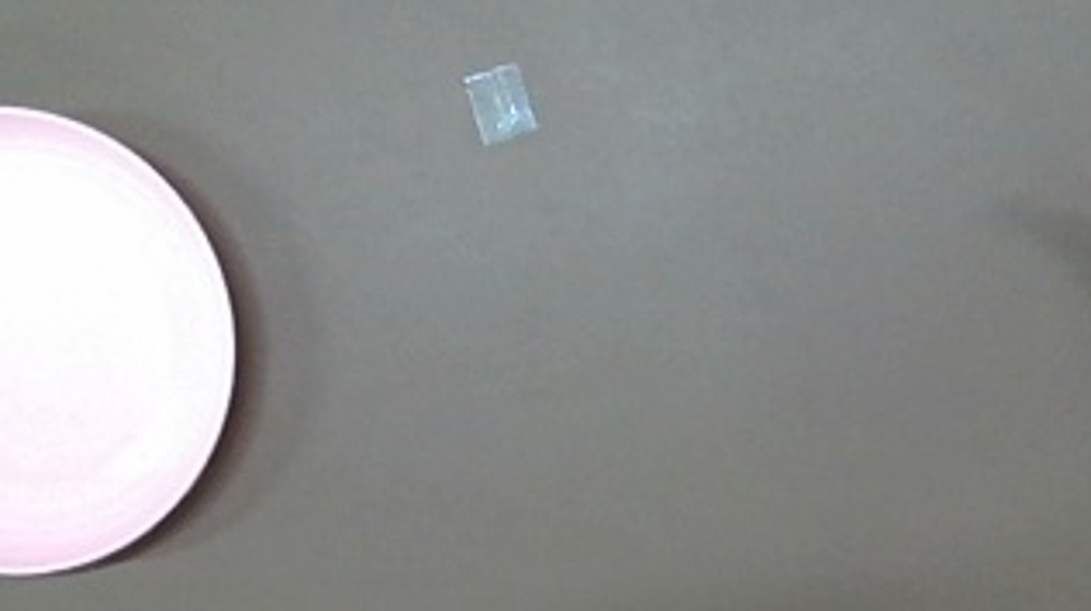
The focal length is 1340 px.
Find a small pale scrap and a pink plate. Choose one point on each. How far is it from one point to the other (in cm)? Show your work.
Small pale scrap: pixel (495, 91), depth ≈ 57.0 cm
Pink plate: pixel (5, 305), depth ≈ 58.2 cm
Gap in the image plane ≈ 23.3 cm
Depth gap = 58.2 - 57.0 = 1.2 cm
Straight-line distance = √(gap in the image plane² + depth gap²) = √(23.3² + 1.2²) = 23.3 cm
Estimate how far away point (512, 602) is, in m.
0.596
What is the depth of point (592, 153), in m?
0.571
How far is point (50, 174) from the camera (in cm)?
57.4
